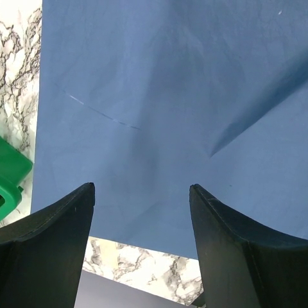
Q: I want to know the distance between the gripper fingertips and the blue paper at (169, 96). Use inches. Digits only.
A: 4.3
